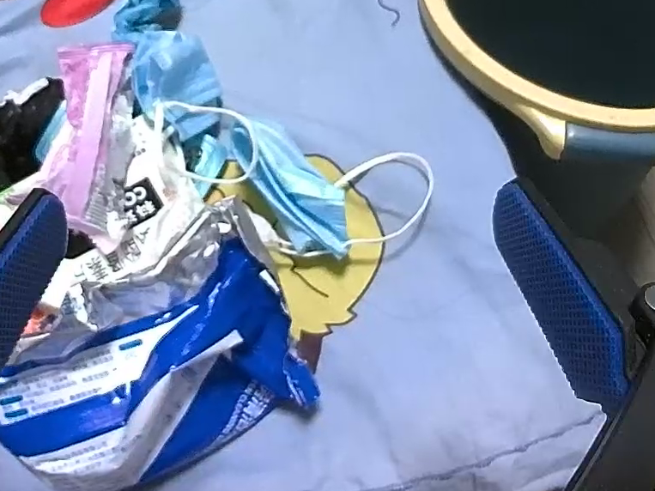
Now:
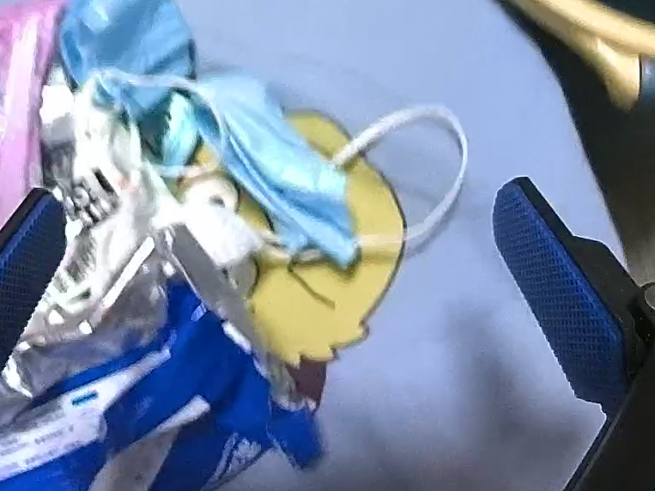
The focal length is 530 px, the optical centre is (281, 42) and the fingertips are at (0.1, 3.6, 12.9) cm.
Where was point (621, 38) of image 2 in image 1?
[553, 107]
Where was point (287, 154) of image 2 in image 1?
[301, 173]
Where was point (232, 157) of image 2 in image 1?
[258, 172]
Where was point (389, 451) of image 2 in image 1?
[376, 407]
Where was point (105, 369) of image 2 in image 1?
[151, 321]
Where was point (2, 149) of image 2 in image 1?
[79, 148]
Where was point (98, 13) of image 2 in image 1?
[165, 58]
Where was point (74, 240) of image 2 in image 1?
[119, 232]
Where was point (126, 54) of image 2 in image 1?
[178, 95]
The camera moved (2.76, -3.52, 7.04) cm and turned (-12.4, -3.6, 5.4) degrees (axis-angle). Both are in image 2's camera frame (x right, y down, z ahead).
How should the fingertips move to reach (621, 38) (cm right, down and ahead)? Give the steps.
Same point in image 1: (553, 107)
Lens distortion: significant, but it mostly cancels in the depth
Without the rotation = (553, 107) rotated by (12.4, 3.6, -5.4) degrees = (597, -36)
Parallax in y = -36 − 38 = -74 px
Pixels from centre = -36 − 42 = -78 px
Depth = (focal length × move down − pixels from centre × move ahead) / parallax = (530 × (-3.52) − (-78) × 7.04) / (-74) = (-1865.6 − (-549.12)) / (-74) = -1316.48 / (-74) = 17.8 cm
Right of the camera ≈ 13.4 cm
Down from the camera ≈ -0.2 cm
Offset = (right, down, depth) − fingertips = (13.4, -0.2, 17.8) − (0.1, 3.6, 12.9) = (13.3, -3.8, 4.9) cm
Between the fingers? no
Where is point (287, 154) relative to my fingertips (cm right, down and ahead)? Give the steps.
Same point in image 1: (301, 173)
Lens distortion: small
Without the rotation = (301, 173) rotated by (12.4, 3.6, -5.4) degrees = (340, 52)
Parallax in y = 52 − 154 = -102 px
Pixels from centre = 52 − 42 = 10 px
Depth = (focal length × move down − pixels from centre × move ahead) / parallax = (530 × (-3.52) − 10 × 7.04) / (-102) = (-1865.6 − 70.4) / (-102) = -1936 / (-102) = 19.0 cm
Right of the camera = (x − centre x) × depth / focal length = (287 − 281) × 19.0 / 530 = 0.2 cm
Down from the camera = (y − centre y) × depth / focal length = (154 − 42) × 19.0 / 530 = 4.0 cm
Offset = (right, down, depth) − fingertips = (0.2, 4.0, 19.0) − (0.1, 3.6, 12.9) = (0.1, 0.4, 6.1) cm
Between the fingers? no
